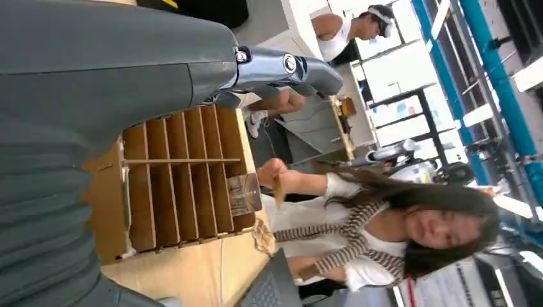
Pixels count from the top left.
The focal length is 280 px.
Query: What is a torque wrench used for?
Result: It is used to tighten a bolt or nut to a specific torque.
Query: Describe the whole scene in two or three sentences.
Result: The view is turned on its side and shows an indoor workspace with a dark robot arm and gripper reaching in from the left. A wooden organizer with many compartments sits on a light wooden table, and a person with long dark hair is at the table. Another person wearing a white sleeveless top and something white on their head is in the background, near large bright windows and blue metal framing.
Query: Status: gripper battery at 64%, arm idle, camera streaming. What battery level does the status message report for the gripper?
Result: The gripper battery is at 64%.
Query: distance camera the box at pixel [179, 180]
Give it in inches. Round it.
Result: Around 14 inches.
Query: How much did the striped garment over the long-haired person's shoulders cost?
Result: Can't tell from the photo.
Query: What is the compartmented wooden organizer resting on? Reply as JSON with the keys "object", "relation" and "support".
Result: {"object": "compartmented wooden organizer", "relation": "on", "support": "light wooden table"}
